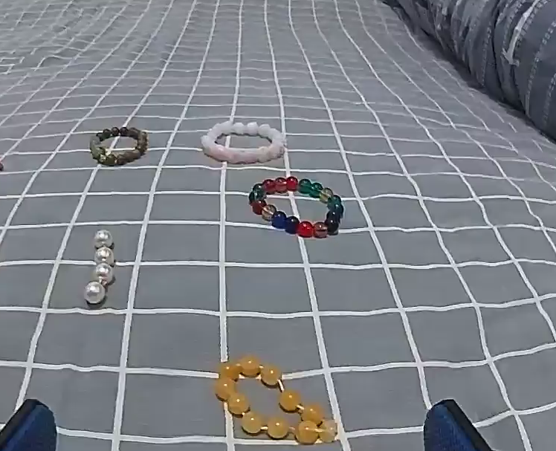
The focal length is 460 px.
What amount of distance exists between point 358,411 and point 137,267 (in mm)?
147

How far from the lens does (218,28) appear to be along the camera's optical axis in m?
0.776

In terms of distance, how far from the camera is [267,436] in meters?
0.183

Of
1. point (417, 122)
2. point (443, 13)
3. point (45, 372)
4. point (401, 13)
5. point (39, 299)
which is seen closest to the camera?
point (45, 372)

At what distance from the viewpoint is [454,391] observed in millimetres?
208

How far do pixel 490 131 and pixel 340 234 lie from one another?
0.307 meters

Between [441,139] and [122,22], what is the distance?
0.651 metres

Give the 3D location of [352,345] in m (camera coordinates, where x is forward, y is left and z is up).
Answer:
(0.227, -0.039, -0.061)

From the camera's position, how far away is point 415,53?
2.566 feet

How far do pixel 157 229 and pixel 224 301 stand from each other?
7.5cm

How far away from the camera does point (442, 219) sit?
1.062 ft

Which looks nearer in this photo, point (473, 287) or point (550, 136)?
point (473, 287)

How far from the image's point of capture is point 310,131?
0.431m

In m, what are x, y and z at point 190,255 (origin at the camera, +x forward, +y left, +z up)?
(0.269, 0.052, -0.018)

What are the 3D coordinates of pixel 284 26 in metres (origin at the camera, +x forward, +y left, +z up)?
(0.816, -0.017, 0.381)

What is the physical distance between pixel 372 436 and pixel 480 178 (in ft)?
0.890

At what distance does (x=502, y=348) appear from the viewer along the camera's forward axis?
23.1cm

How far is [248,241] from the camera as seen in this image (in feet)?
0.933

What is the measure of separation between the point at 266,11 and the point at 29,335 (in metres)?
0.830

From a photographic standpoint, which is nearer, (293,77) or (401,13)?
(293,77)

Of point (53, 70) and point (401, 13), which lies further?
point (401, 13)

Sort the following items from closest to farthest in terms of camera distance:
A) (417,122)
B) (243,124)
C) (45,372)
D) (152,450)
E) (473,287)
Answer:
(152,450) → (45,372) → (473,287) → (243,124) → (417,122)

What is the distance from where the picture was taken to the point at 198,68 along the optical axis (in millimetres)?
594
